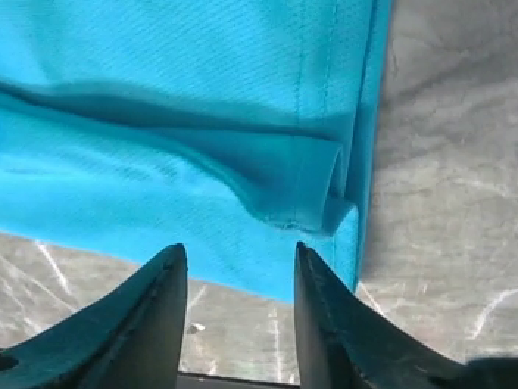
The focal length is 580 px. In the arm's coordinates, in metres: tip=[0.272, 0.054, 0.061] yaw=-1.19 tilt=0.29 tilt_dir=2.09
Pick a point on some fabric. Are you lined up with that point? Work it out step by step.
Fabric: pixel (102, 44)
Spot straight below the gripper: (281, 145)
Gap right in the picture: about -0.057 m
Gap up in the picture: about 0.020 m
Picture right, in the arm's axes = (cos(yaw), sin(yaw)) = (cos(-1.19), sin(-1.19)) = (0.372, -0.928)
Picture up, in the arm's axes = (-sin(yaw), cos(yaw)) = (0.928, 0.372)
Move = gap right * picture right + gap up * picture up = -0.057 * (0.372, -0.928) + 0.020 * (0.928, 0.372) = (-0.003, 0.060) m
Goal = tip + move = (0.272, 0.054) + (-0.003, 0.060) = (0.269, 0.114) m
Distance to move = sqrt((-0.003)^2 + 0.060^2) = 0.060 m
Lined up (within 0.02 m)? 0.060 >= 0.02, so no
